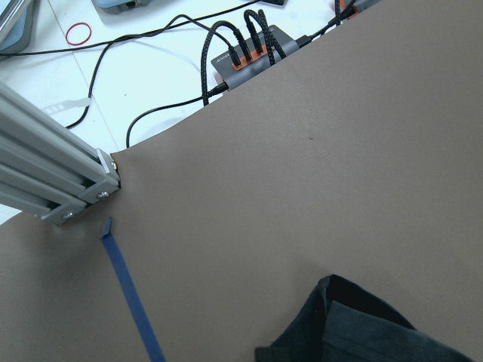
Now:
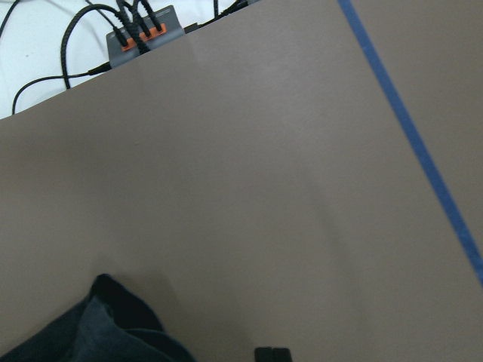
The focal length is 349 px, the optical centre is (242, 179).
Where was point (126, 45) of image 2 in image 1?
[239, 64]
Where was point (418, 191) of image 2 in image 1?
out of view
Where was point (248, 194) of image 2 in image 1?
[454, 169]
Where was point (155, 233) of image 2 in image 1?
[357, 228]
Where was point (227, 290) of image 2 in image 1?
[466, 279]
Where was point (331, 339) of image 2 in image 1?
out of view
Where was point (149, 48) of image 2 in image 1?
[265, 63]
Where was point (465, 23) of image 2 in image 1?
out of view
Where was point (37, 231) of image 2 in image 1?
[215, 247]
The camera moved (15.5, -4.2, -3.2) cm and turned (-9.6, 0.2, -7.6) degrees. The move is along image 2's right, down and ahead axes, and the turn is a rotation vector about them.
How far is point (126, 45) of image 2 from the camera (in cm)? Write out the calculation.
Match in image 1: (239, 64)
Lens distortion: small
Without the rotation = (239, 64) rotated by (9.6, -0.2, 7.6) degrees = (258, -5)
Shift in x = 258 - 126 = 132 px
Pixels from centre = 258 - 242 = 16 px
Depth = (focal length × move right - pixels from centre × move ahead) / shift = (349 × 15.5 - 16 × (-3.2)) / 132 = (5409.5 - (-51.2)) / 132 = 5460.7 / 132 = 41.4 cm
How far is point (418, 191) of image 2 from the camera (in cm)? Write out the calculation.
Match in image 1: out of view, so can't triangulate
Depth by eye ≈ 27.3 cm
